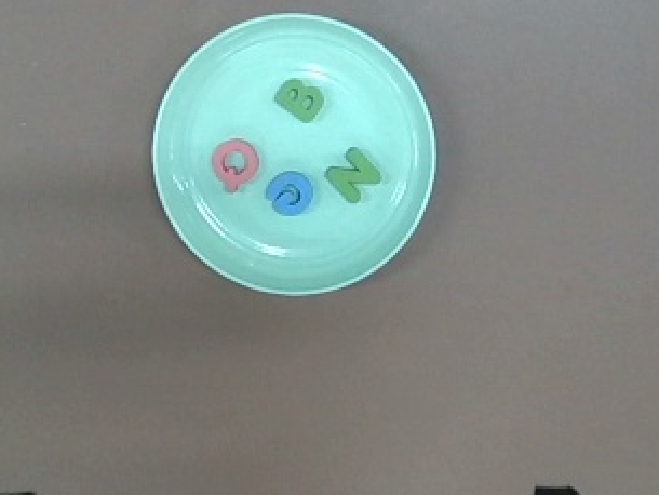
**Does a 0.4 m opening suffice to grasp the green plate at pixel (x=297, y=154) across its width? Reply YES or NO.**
YES.

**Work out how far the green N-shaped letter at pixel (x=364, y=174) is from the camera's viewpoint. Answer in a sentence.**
The z-distance from the camera to the green N-shaped letter at pixel (x=364, y=174) is 0.606 m.

